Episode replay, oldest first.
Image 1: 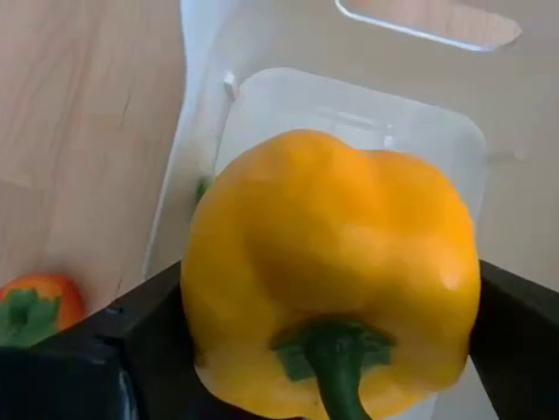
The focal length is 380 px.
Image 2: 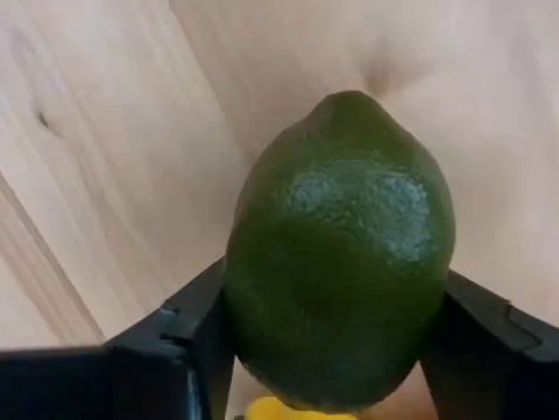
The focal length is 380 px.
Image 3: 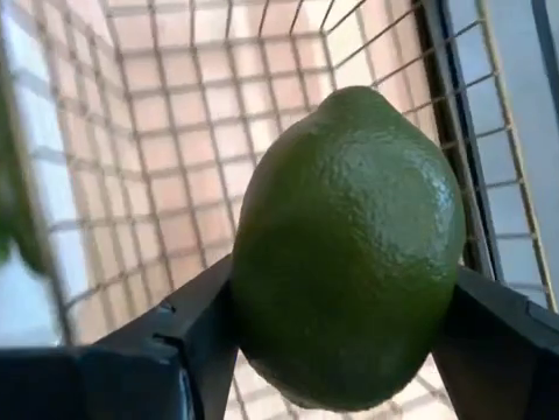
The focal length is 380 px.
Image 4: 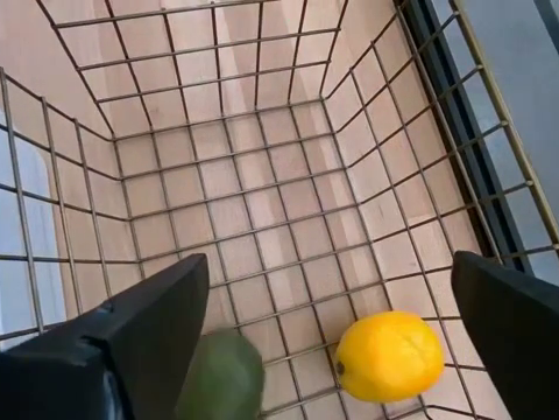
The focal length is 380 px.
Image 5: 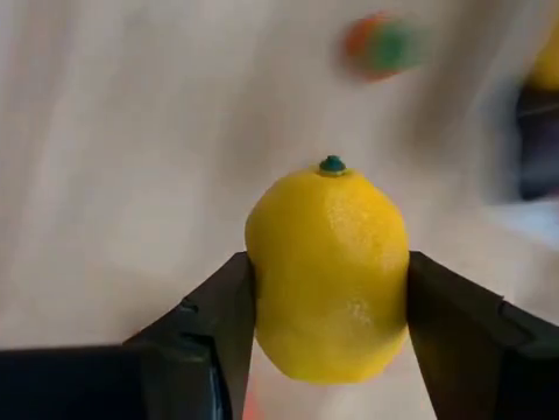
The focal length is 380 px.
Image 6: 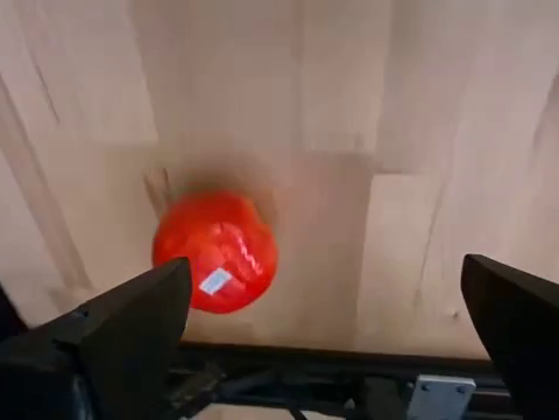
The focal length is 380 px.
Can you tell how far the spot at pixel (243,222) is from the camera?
23.4 cm.
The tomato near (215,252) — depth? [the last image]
22.3 cm.
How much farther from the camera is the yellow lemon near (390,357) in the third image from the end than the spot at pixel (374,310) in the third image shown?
13.0 cm.
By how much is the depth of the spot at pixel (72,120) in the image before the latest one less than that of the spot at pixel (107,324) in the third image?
3.9 cm.
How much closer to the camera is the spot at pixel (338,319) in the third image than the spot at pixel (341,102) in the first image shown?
9.9 cm.
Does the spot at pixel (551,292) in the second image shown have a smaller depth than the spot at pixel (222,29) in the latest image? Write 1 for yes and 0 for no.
1
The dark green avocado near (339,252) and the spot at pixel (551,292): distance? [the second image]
10.5 cm.
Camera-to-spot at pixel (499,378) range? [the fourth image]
8.6 cm.
